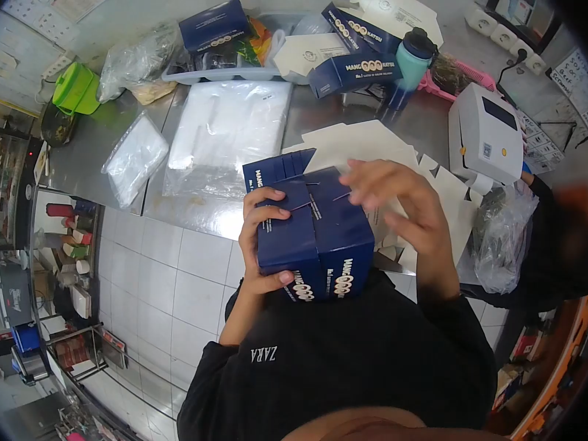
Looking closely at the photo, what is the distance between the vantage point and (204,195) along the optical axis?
567 millimetres

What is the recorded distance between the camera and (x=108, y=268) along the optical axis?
1.554 meters

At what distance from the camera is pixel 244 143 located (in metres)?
0.544

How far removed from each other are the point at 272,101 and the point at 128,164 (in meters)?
0.507

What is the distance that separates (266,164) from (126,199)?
0.512 metres

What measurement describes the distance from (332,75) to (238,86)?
33.7 centimetres

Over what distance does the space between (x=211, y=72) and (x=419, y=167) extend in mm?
647

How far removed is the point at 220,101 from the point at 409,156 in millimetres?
531

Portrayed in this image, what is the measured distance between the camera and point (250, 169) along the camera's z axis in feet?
1.430

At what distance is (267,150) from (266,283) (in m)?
0.394

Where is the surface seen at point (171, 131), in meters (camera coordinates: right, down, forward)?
(-0.458, -0.338, 0.716)

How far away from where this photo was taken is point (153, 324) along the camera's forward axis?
148.1 cm

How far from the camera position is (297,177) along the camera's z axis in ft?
0.879

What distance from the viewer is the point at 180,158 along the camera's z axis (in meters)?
0.571

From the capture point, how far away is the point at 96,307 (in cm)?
148.5

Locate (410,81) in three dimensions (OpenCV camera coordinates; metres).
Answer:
(0.282, -0.322, 0.406)

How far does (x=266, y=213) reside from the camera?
0.764 feet

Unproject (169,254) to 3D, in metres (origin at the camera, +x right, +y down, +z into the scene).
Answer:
(-0.930, 0.258, 1.502)
